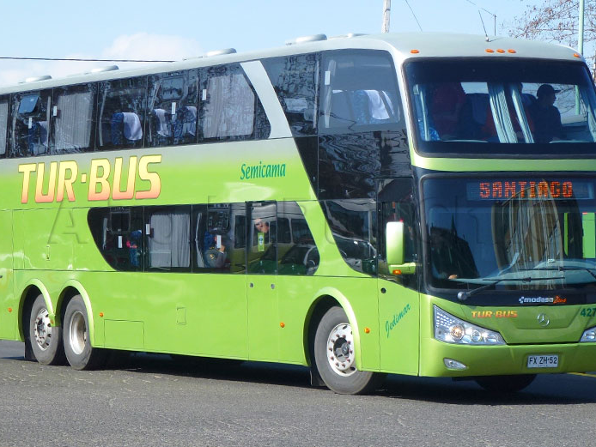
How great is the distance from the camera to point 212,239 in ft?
54.4

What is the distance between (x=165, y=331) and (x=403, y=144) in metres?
5.07

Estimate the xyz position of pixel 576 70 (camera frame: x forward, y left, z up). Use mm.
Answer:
(14669, -3085, 1692)

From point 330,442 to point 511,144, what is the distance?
4.65 m

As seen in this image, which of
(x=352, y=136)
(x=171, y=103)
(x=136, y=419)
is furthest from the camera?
(x=171, y=103)

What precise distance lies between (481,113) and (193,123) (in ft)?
14.2

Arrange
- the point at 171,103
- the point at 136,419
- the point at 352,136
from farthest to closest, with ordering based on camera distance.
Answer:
the point at 171,103 → the point at 352,136 → the point at 136,419

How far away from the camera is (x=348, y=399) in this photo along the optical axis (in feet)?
46.2

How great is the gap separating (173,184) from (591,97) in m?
5.57

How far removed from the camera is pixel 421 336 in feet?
44.5

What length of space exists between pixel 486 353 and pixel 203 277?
4.59 m

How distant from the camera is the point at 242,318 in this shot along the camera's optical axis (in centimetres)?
1610

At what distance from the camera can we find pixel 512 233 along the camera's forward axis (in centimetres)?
1361

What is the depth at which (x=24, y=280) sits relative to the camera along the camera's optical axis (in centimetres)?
1999

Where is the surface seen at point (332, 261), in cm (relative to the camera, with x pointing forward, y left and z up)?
(1475, -39, -42)

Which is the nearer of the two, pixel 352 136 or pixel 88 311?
pixel 352 136

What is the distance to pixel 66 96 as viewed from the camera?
757 inches

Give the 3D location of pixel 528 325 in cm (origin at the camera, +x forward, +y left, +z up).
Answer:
(1357, -236, -105)

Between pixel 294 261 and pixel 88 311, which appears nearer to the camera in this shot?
pixel 294 261

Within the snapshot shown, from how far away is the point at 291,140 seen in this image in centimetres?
1533

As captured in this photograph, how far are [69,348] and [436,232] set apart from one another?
761cm

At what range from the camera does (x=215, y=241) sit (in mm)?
16533

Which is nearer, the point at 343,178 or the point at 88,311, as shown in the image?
the point at 343,178
